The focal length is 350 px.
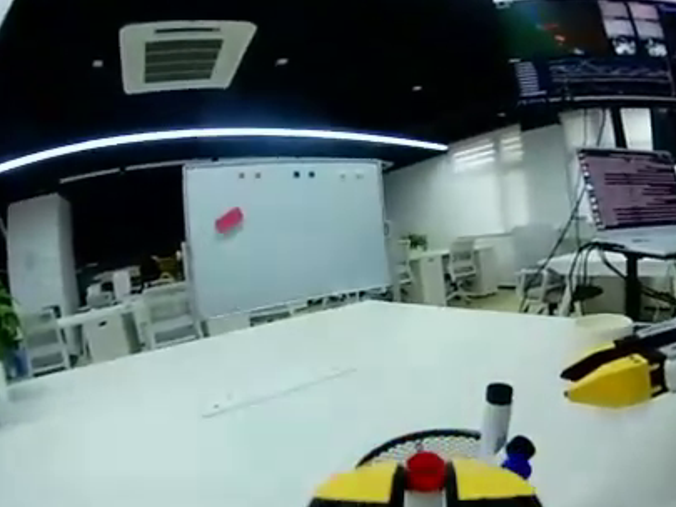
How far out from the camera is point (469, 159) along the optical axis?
17.498 ft

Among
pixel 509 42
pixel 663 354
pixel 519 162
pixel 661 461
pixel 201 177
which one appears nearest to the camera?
pixel 663 354

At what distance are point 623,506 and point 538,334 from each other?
49.3 cm

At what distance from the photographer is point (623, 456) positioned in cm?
19.3

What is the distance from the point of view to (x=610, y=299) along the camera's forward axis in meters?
1.994

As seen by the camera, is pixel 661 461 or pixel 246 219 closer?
pixel 661 461

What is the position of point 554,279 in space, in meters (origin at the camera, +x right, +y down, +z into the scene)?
(1.418, 0.149, 1.988)

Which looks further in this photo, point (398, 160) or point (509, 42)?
point (398, 160)

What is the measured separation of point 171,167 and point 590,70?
6.024 meters

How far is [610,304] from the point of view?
1988 millimetres

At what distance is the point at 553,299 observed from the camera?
1957 millimetres

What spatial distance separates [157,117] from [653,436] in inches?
168.09

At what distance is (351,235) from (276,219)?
349mm

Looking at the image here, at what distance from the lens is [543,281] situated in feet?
6.631

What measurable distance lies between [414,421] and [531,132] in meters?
5.267

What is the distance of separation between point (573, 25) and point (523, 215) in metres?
4.475

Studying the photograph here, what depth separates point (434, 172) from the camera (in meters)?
5.912

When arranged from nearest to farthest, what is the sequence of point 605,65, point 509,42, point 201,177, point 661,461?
point 661,461 → point 605,65 → point 509,42 → point 201,177

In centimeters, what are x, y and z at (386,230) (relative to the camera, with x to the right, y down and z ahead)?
(22.5, -10.6, 163.3)

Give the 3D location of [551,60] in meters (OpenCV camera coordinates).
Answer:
(0.487, -0.504, 0.657)

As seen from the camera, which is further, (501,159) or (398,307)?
(501,159)

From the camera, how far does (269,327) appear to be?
1.095 meters

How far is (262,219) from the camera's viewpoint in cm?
139.2
